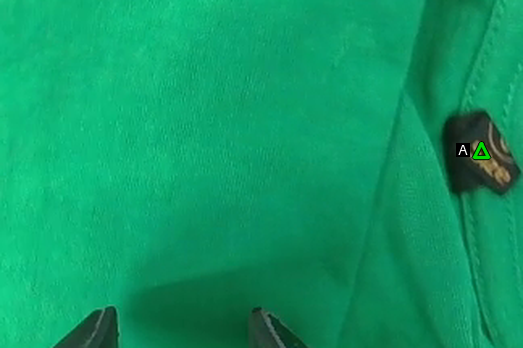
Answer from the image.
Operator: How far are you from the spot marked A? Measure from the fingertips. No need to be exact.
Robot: About 76 mm
